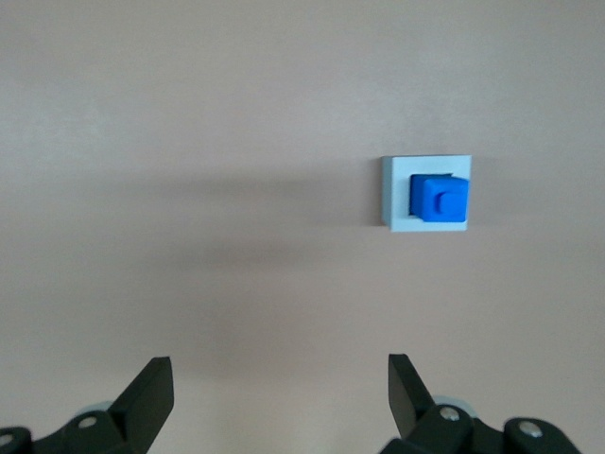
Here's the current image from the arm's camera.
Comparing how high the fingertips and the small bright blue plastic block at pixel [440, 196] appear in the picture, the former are lower.
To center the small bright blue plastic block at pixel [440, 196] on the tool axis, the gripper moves 15 cm to the right and 6 cm up.
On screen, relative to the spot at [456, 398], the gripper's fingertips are higher.
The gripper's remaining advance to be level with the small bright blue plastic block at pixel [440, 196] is 23 cm.
